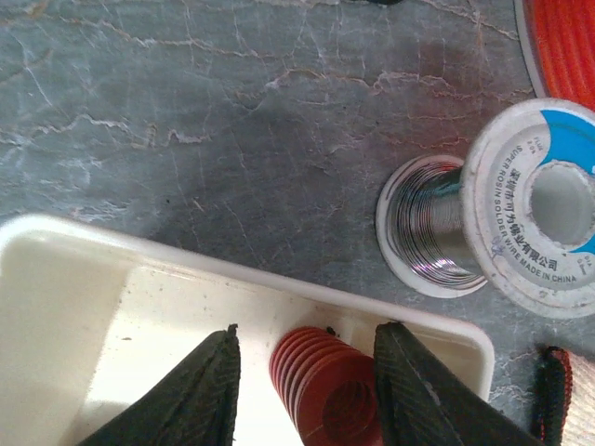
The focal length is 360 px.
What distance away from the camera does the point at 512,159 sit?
0.10 metres

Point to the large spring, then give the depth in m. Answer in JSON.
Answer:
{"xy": [326, 389], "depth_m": 0.091}

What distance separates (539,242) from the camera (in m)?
0.10

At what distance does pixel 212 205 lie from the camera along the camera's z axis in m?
0.14

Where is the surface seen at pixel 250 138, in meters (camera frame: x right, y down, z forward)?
(-0.018, -0.034, 0.148)

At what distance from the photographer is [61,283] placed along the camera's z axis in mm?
84

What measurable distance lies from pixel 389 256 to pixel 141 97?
0.389ft

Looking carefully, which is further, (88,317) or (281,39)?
(281,39)

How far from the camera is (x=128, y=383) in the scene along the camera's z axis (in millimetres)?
127

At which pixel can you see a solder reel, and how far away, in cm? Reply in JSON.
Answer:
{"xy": [502, 218], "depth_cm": 9.9}

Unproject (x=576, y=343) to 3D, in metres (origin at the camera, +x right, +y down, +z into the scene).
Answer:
(0.134, 0.058, 0.170)

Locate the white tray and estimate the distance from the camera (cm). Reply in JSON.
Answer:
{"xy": [112, 306], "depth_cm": 12.3}

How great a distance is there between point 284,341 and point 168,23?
0.14 metres

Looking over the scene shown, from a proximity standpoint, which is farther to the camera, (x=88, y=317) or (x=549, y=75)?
(x=549, y=75)

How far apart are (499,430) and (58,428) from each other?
12.3cm

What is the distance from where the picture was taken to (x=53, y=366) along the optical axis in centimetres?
9.4

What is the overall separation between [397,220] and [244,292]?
0.227 ft

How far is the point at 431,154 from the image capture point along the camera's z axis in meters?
0.16

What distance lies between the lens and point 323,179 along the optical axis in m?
0.15
